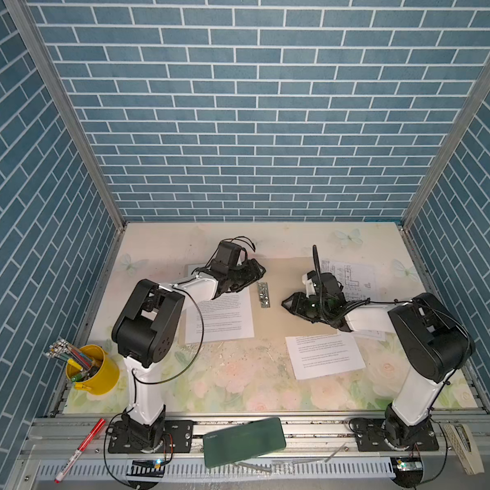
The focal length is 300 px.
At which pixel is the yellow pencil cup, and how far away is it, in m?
(94, 372), 0.739 m
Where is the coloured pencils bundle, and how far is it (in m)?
(79, 365), 0.757 m
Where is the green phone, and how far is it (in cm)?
(258, 437), 73.6 cm
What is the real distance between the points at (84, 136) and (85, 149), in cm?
3.8
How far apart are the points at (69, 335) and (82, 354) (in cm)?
21.5
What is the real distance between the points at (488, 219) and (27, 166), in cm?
124.6
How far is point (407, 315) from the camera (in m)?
0.53
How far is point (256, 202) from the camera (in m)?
1.20
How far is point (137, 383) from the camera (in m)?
0.57
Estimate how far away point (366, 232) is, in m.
1.24
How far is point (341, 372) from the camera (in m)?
0.86
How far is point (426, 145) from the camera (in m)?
1.02
